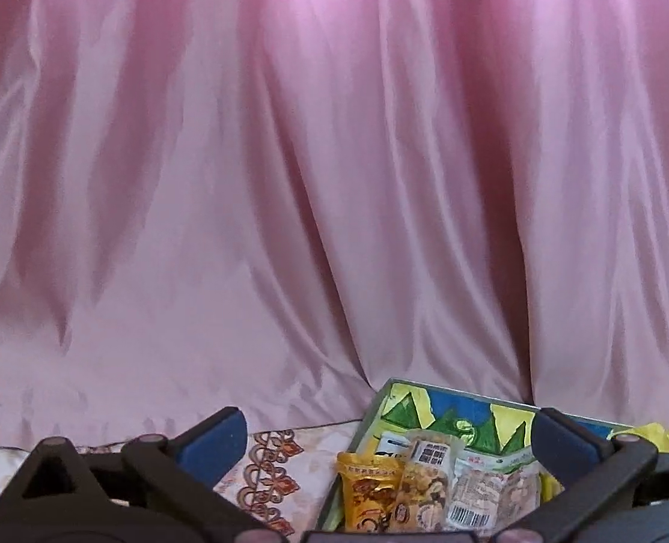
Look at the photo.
whats closer to the camera the pink satin curtain at [356, 187] or the floral bedspread at [272, 462]
a) the floral bedspread
b) the pink satin curtain
Answer: a) the floral bedspread
As seen in the photo, which lies farther from the camera: the painted cardboard box at [446, 412] or the mixed-nut packet at [425, 487]?
a) the painted cardboard box
b) the mixed-nut packet
Answer: a) the painted cardboard box
What's the depth of the orange packet at [368, 494] in this frame?
a) 57 centimeters
b) 33 centimeters
Answer: b) 33 centimeters
Kindly provide the distance between the painted cardboard box at [446, 412] and the mixed-nut packet at [425, 487].
a) 4 centimeters
b) 18 centimeters
c) 38 centimeters
d) 8 centimeters
Answer: b) 18 centimeters
Need depth of the spot at [79, 187] from the camera.
a) 18 centimeters
b) 42 centimeters
c) 28 centimeters
Answer: b) 42 centimeters
What distance is the spot at [434, 158] from the camera at?
a) 77 centimeters
b) 48 centimeters
Answer: b) 48 centimeters
Can you tell me whether the spot at [136, 366] or the spot at [418, 500] is closer to the camera?
a) the spot at [418, 500]
b) the spot at [136, 366]
Answer: a) the spot at [418, 500]
